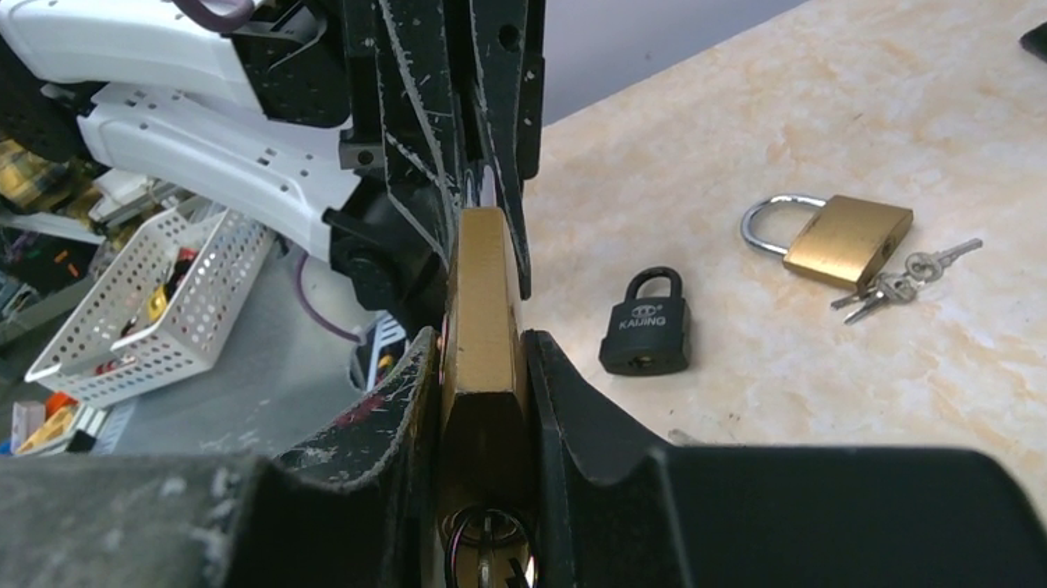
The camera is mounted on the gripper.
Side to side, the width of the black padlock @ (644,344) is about five centimetres.
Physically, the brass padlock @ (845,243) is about ten centimetres in length.
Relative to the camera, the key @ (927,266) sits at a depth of thirty-five centimetres.
